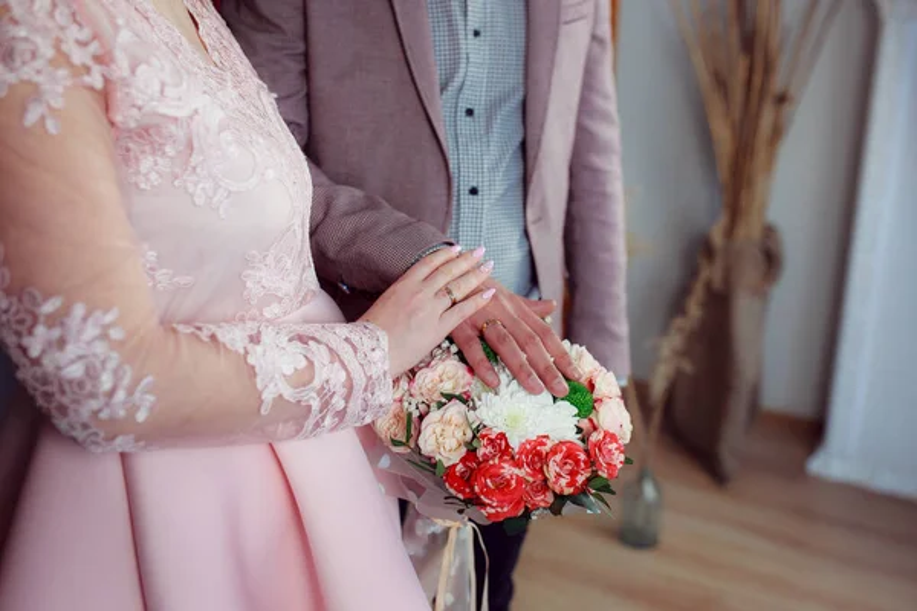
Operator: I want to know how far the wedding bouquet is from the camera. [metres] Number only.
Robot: 1.45
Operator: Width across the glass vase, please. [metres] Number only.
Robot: 0.08
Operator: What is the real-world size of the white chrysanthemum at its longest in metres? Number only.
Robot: 0.11
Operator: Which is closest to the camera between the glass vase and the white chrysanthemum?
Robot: white chrysanthemum
